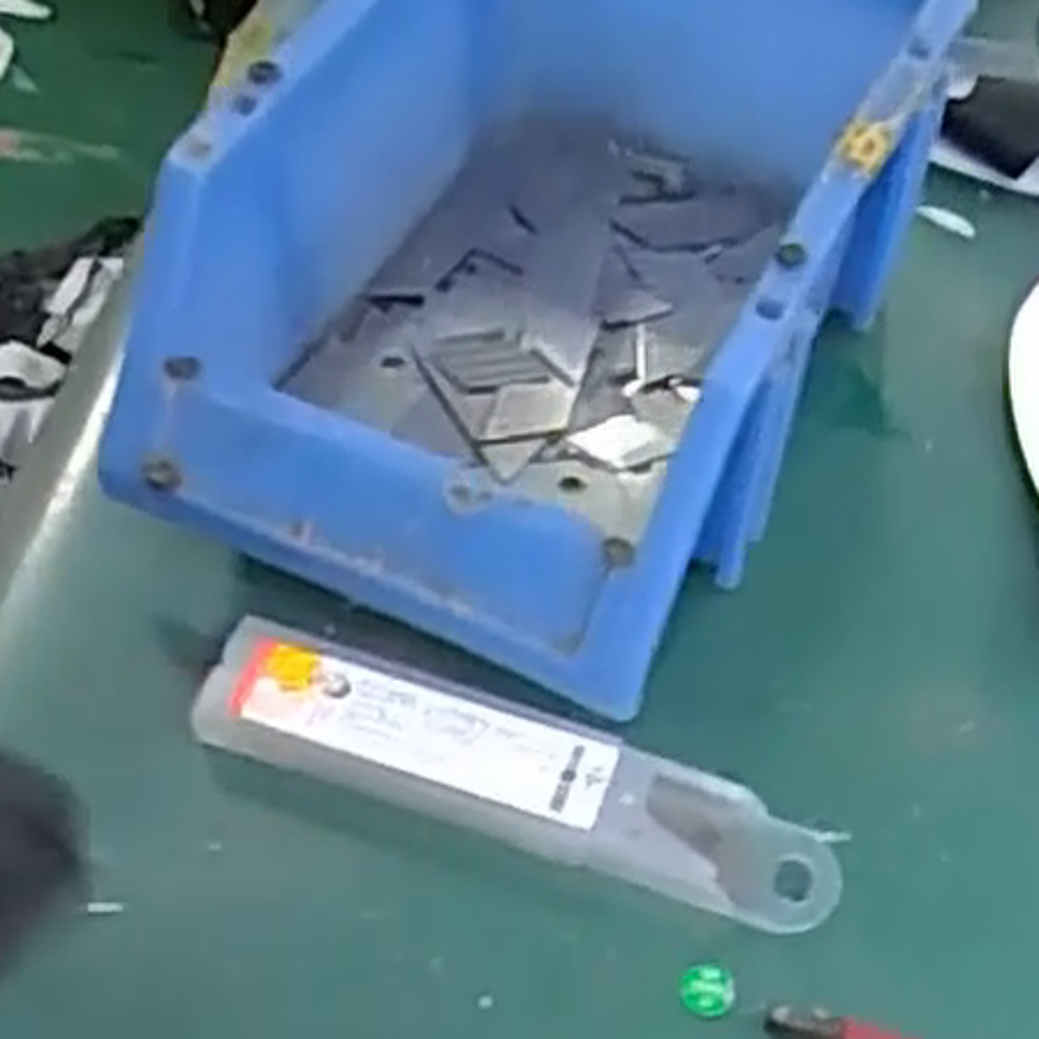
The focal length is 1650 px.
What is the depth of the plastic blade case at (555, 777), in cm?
31.9
